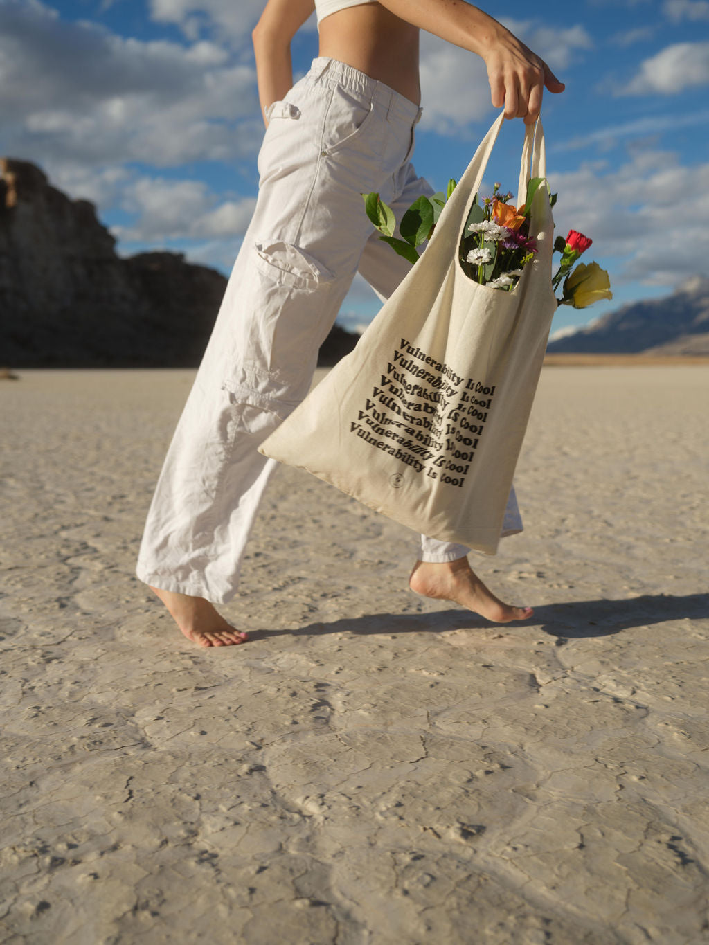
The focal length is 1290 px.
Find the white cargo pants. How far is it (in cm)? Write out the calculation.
Position in the image: (281, 318)
Endpoints: (186, 590), (368, 77)
Size in pixels = √((368 - 186)² + (590 - 77)²) = 544 px
True size ≈ 96.8 cm
Distance from the camera = focal length × true size / size in pixels = 1290 × 96.8 / 544 = 229.5 cm
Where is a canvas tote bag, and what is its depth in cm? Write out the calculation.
Position in the image: (439, 383)
Endpoints: (378, 511), (541, 126)
Size in pixels = √((541 - 378)² + (511 - 126)²) = 418 px
True size ≈ 69.0 cm
Distance from the camera = focal length × true size / size in pixels = 1290 × 69.0 / 418 = 212.9 cm
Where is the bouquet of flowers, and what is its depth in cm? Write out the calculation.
Position in the image: (494, 242)
Endpoints: (364, 201), (608, 277)
Size in pixels = √((608 - 364)² + (277 - 201)²) = 256 px
True size ≈ 42.2 cm
Distance from the camera = focal length × true size / size in pixels = 1290 × 42.2 / 256 = 212.6 cm
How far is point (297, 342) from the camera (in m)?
2.28
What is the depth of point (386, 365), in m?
2.12
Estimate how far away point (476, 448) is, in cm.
213.9
